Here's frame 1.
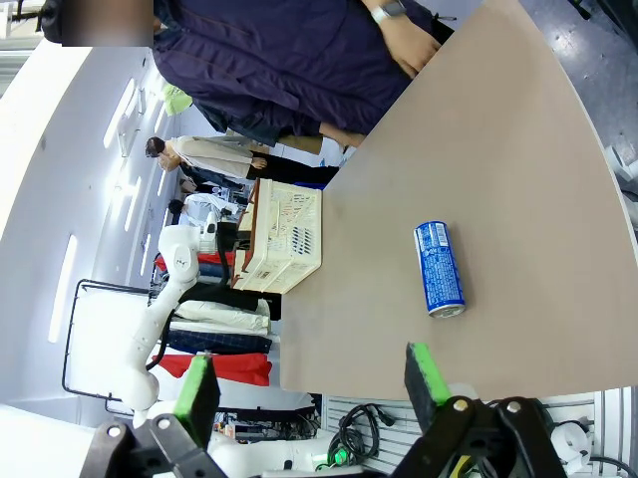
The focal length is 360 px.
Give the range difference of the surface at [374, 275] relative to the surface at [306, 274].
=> -14.7 in
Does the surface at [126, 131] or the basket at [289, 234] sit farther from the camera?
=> the surface at [126, 131]
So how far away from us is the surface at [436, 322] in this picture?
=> 20.6 in
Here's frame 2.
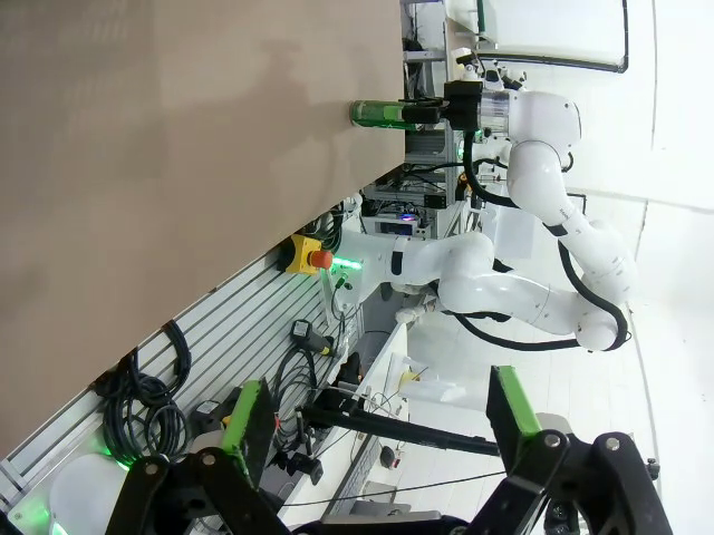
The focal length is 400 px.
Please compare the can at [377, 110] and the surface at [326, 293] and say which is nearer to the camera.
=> the can at [377, 110]
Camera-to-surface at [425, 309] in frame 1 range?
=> 21.9 in
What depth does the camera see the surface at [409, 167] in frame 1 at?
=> 25.8 in
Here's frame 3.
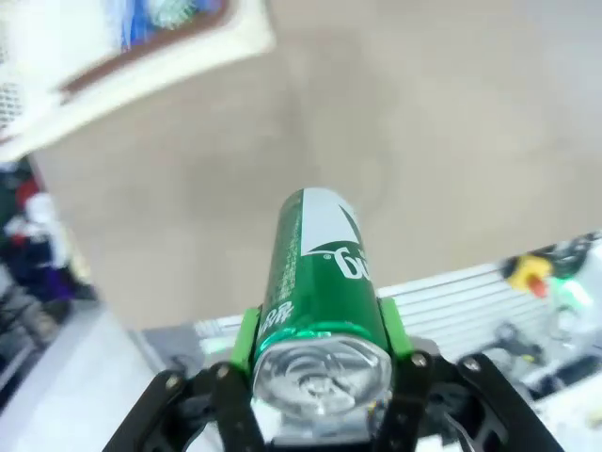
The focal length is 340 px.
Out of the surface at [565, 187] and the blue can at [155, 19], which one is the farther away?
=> the surface at [565, 187]
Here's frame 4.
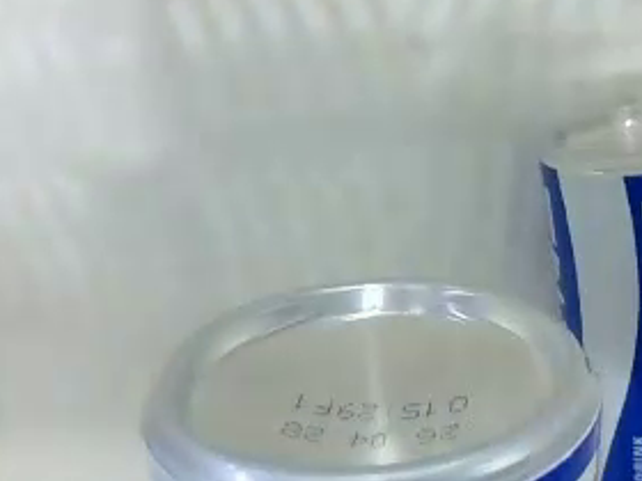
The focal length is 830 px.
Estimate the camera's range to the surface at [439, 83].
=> 8.7 in
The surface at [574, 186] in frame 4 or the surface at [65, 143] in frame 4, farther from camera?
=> the surface at [65, 143] in frame 4
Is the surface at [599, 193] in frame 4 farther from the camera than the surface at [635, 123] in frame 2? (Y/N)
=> N
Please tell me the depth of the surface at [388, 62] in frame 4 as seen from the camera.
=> 8.7 in
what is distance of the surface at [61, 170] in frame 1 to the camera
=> 110.7 in
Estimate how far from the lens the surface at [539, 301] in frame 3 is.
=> 26.3 in
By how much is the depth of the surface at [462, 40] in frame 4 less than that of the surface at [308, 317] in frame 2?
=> 29.4 in
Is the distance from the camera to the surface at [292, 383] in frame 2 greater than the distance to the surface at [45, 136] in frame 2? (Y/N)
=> Y
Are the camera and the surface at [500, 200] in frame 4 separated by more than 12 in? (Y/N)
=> N
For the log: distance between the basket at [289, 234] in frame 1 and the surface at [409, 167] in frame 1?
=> 17.7 in
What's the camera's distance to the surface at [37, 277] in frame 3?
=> 48.3 in
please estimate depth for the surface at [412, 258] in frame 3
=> 18.7 in
